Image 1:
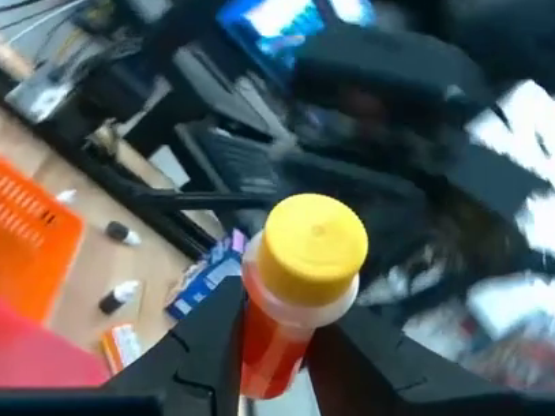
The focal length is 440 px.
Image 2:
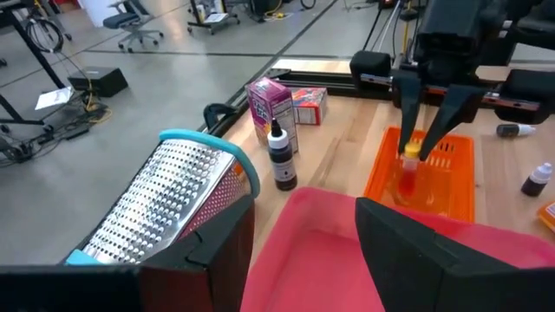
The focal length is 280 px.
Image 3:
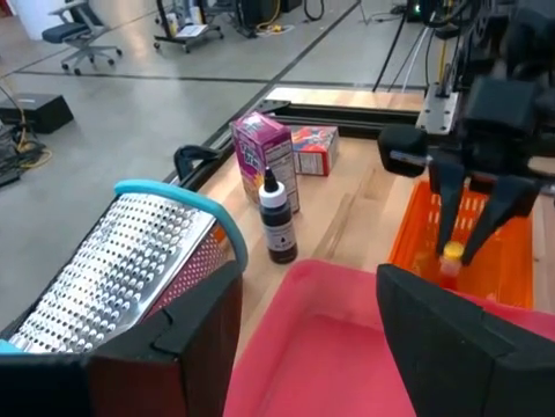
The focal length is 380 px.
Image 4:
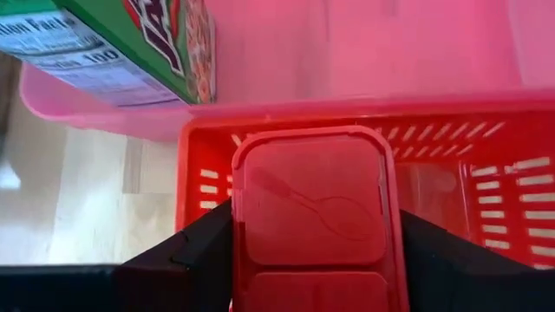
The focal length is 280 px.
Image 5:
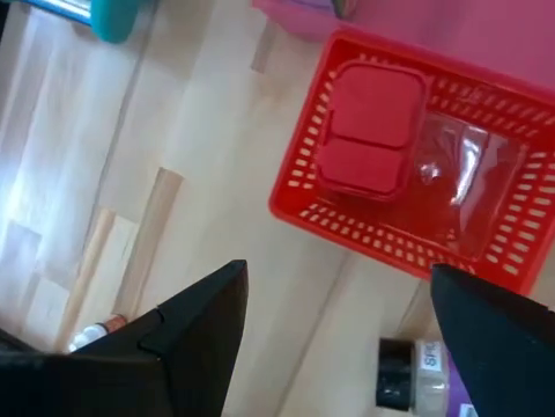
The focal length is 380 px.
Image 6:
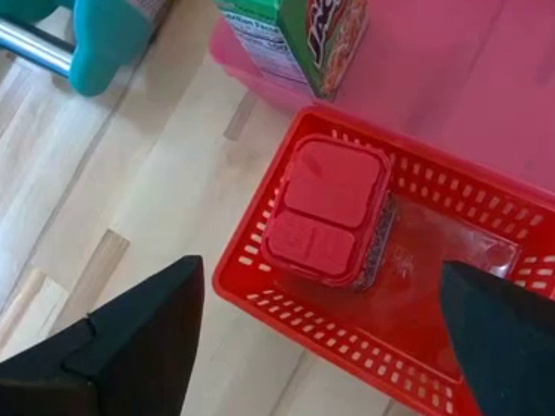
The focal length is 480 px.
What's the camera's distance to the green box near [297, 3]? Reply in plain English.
Looking through the camera, the green box near [297, 3] is about 8.7in away.
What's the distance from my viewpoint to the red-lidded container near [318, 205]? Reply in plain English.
In this image, the depth of the red-lidded container near [318, 205] is roughly 8.7in.
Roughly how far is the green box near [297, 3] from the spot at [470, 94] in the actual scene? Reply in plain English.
Between the green box near [297, 3] and the spot at [470, 94], the distance is 5.3in.
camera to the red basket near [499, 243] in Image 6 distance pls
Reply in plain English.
In camera coordinates, the red basket near [499, 243] in Image 6 has a depth of 10.8in.
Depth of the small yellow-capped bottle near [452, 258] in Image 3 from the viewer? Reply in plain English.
The z-distance from the camera to the small yellow-capped bottle near [452, 258] in Image 3 is 11.8in.
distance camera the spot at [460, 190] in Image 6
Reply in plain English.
Seen from the camera, the spot at [460, 190] in Image 6 lies at a depth of 9.7in.
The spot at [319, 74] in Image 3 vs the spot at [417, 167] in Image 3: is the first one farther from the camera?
Yes
